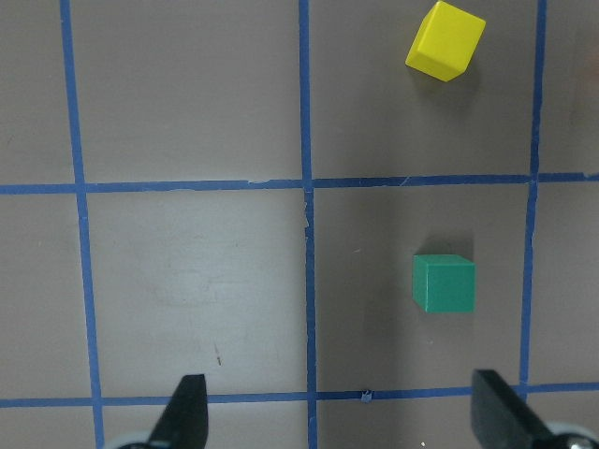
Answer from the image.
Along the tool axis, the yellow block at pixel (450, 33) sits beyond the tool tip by 25 centimetres.
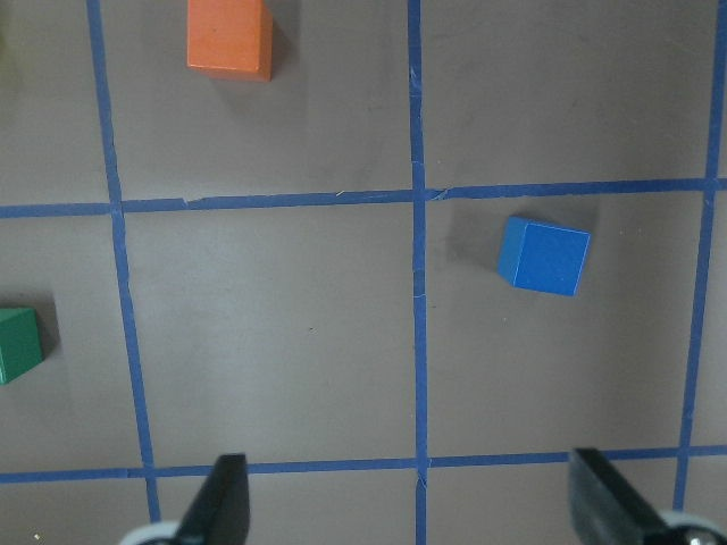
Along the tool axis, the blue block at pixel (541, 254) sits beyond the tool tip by 23 centimetres.
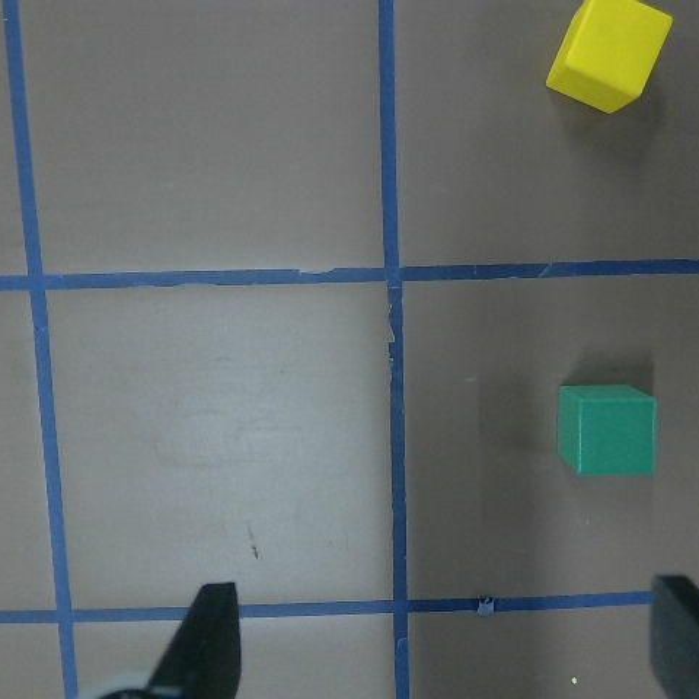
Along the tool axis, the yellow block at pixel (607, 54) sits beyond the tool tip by 25 centimetres.
